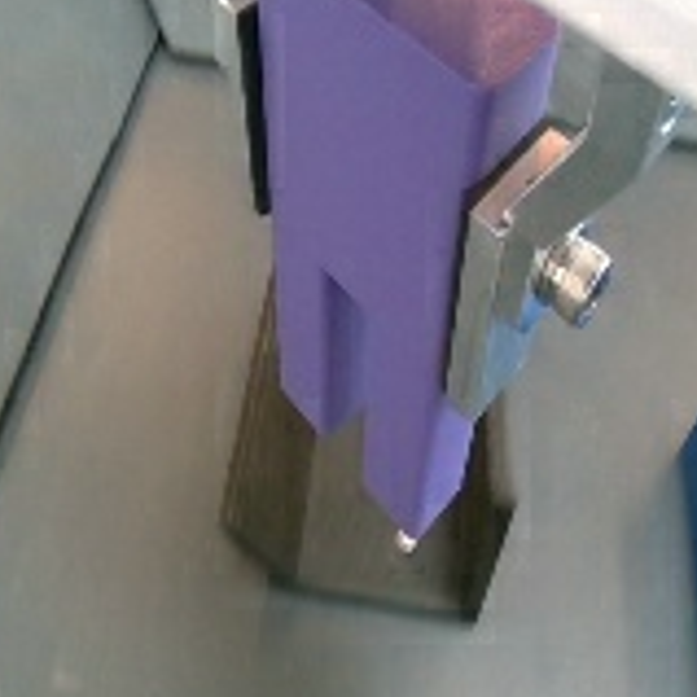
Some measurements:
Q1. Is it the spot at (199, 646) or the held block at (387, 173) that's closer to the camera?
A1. the held block at (387, 173)

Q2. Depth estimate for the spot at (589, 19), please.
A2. approx. 7.0 centimeters

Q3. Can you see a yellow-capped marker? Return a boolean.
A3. false

